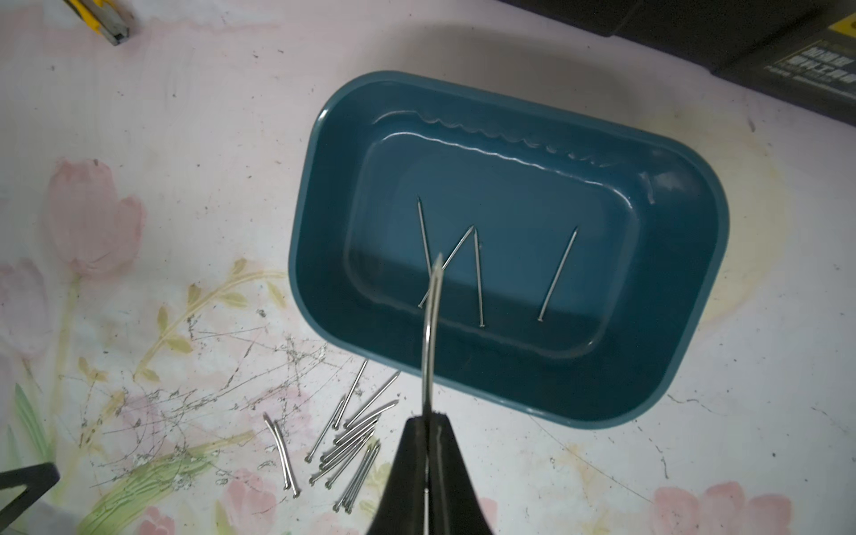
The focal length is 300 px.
Query: how long is the thing, the box located at (319, 186)
Answer in centimeters. A rough figure will do. Reply in plain English.
Result: The longest side of the box located at (319, 186) is approximately 24 cm.
Query: How far back from the lens is the desktop located at (186, 139), in centimeters? A rough figure will do. Reply in plain English.
Result: From the viewpoint of this photo, the desktop located at (186, 139) is 27 cm away.
Query: What's the distance from my viewpoint to the box located at (319, 186), in centimeters? A rough figure will do. Reply in plain English.
Result: Along the camera's viewing axis, the box located at (319, 186) is 20 cm out.
Query: Roughly how far is the box located at (319, 186) from the desktop located at (186, 139) in the actual scene, in centimeters? A rough figure will do. Reply in plain English.
Result: distance from the box located at (319, 186) to the desktop located at (186, 139) is roughly 17 cm
